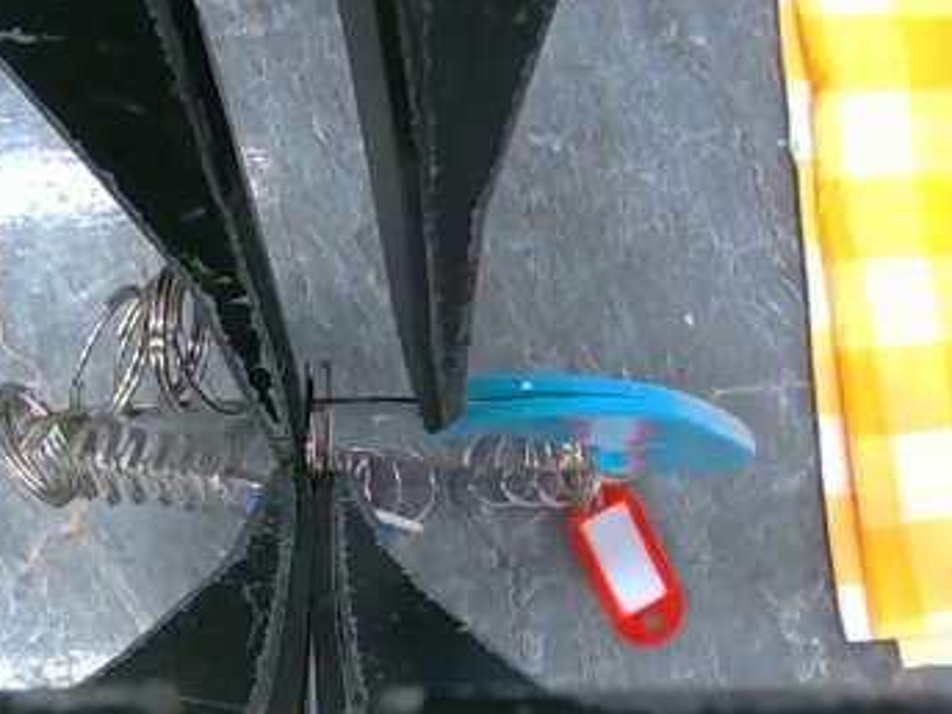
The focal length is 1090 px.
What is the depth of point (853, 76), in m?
0.323
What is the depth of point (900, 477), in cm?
30.7
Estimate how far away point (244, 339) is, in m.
0.126
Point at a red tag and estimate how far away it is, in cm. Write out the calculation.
Pixel: (621, 552)
Edges: (597, 504), (665, 640)
Apparent size = sqrt((665 - 597)^2 + (640 - 504)^2) = 152 px
Physical size: about 4.4 cm
Distance = focal length * physical size / apparent size = 1090 * 4.4 / 152 = 31.6 cm
